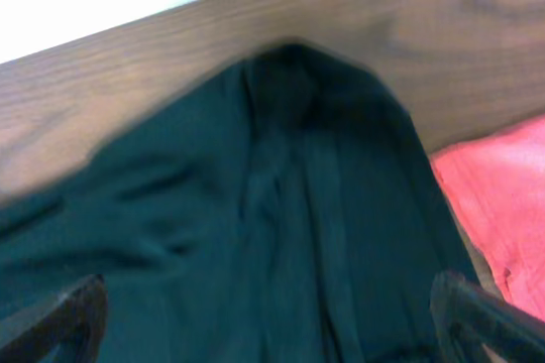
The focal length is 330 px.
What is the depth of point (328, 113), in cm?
24.1
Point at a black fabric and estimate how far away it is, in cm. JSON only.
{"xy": [254, 216], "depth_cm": 24.0}
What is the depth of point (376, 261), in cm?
22.7
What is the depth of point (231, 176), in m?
0.24
